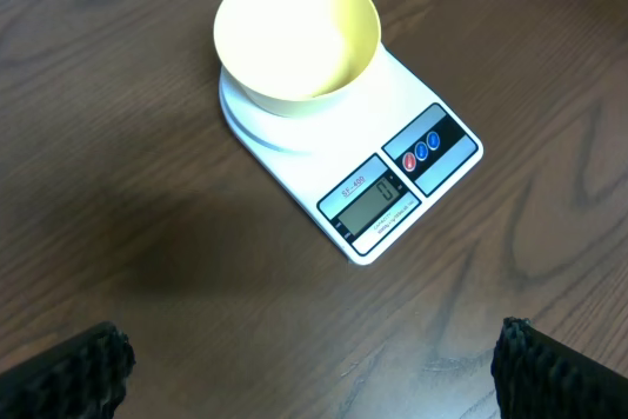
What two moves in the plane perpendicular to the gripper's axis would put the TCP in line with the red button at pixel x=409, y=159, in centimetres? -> right 7.8 cm / down 2.7 cm
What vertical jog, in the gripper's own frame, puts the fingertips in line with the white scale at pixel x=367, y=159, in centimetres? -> down 2.6 cm
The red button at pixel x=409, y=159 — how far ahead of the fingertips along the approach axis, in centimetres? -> 23.0 cm
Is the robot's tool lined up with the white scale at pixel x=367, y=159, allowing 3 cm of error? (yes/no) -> no
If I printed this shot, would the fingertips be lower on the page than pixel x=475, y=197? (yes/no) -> yes
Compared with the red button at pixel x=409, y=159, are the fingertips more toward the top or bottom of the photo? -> bottom
